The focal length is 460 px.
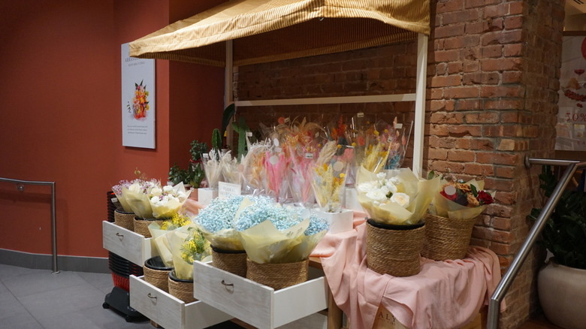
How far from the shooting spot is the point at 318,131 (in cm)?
307

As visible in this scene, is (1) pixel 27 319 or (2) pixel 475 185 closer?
(2) pixel 475 185

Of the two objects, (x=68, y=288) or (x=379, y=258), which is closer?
(x=379, y=258)

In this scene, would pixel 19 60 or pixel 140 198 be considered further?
pixel 19 60

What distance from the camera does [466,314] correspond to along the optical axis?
212 cm

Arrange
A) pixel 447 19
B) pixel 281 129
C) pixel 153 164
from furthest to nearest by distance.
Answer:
pixel 153 164 > pixel 281 129 > pixel 447 19

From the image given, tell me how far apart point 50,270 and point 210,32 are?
3.11 m

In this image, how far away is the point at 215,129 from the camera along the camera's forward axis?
3.37m

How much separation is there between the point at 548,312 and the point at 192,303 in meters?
1.93

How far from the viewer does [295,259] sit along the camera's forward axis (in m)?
1.93

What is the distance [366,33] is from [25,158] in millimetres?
3463

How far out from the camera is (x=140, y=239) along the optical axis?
8.89ft

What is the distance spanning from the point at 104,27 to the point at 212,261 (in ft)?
10.1

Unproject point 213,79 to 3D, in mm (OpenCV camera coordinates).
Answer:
(-689, -742, 4035)

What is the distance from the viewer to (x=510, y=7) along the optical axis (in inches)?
91.0

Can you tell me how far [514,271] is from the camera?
182 centimetres

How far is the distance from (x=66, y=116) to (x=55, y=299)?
1.67 m

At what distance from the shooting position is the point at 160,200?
2.79 meters

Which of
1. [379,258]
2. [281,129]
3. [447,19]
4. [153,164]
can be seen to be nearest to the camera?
[379,258]

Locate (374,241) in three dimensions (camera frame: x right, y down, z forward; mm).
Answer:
(356, 336, 2025)

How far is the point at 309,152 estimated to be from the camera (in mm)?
2598

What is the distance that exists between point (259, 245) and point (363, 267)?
0.56 meters

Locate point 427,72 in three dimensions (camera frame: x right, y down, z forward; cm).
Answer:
(77, -53, 266)
